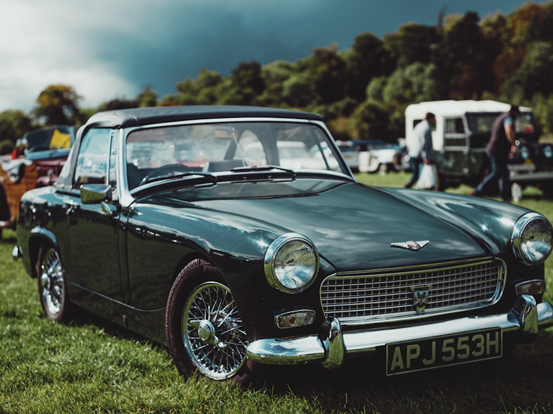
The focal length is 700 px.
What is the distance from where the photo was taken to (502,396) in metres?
3.23

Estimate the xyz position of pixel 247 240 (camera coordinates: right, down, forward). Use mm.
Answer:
(-126, 146, 3045)

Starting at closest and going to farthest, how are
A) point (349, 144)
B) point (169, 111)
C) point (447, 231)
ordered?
point (447, 231), point (169, 111), point (349, 144)

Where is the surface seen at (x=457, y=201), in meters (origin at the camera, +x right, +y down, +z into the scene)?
(1.06, -0.03, 4.13)

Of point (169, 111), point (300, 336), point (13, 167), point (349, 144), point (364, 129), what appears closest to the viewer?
point (300, 336)

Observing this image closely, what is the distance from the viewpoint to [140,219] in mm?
3785

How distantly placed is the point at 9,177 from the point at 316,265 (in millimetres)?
7123

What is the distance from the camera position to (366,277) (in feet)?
10.2

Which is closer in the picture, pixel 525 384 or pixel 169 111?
pixel 525 384

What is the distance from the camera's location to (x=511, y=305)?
3.43 meters

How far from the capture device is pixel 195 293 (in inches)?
130

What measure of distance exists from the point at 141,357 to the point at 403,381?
4.72 ft

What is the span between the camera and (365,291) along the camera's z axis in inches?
122

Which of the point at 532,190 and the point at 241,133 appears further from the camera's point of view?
the point at 532,190

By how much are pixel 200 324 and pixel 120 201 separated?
1.08 metres

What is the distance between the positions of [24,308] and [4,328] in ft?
2.03

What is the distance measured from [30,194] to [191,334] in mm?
2559

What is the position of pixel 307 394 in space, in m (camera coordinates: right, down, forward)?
(0.14, 0.86, 3.22)

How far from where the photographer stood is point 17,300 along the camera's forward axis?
5.57 m

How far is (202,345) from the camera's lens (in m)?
3.35

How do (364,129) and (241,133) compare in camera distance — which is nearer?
(241,133)

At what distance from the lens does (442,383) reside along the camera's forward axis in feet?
11.2

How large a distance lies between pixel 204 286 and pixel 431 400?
1.15 metres
